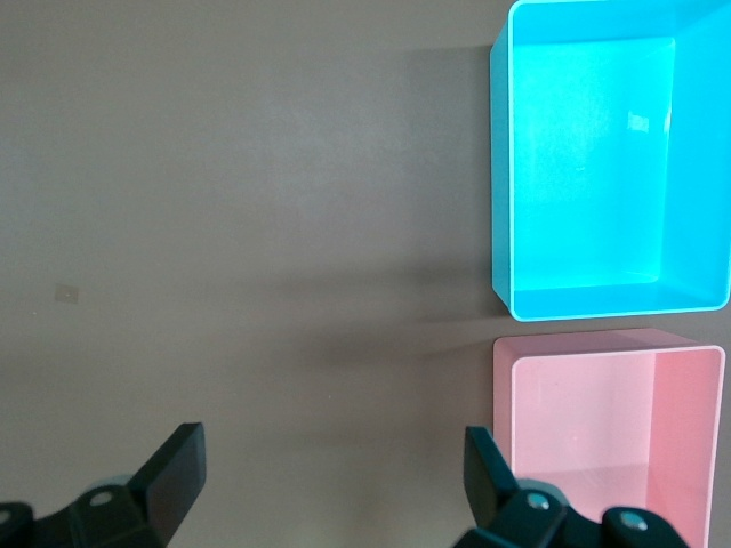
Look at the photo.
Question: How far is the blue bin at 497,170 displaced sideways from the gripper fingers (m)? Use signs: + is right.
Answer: +0.162

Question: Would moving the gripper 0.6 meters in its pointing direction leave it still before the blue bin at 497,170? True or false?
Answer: False.

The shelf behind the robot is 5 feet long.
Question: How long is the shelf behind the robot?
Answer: 5 feet

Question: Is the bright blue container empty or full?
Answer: empty

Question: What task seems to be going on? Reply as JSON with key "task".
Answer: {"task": "unclear, perhaps moving or sorting items with bins"}

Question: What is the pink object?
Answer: a plastic bin

